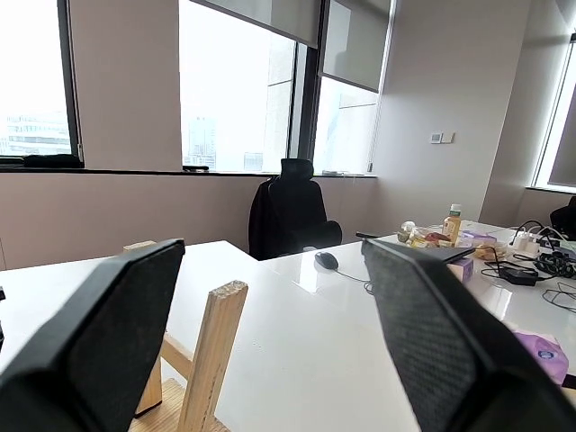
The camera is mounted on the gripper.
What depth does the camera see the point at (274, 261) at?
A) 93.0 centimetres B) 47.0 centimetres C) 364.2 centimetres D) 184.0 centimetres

A) 93.0 centimetres

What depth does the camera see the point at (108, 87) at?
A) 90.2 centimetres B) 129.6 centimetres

B) 129.6 centimetres

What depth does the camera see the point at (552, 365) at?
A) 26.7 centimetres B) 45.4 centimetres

B) 45.4 centimetres

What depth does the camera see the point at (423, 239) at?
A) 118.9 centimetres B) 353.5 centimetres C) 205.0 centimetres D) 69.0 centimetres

A) 118.9 centimetres

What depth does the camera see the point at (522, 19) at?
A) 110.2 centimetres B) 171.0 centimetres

B) 171.0 centimetres

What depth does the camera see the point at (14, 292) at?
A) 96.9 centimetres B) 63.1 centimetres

B) 63.1 centimetres

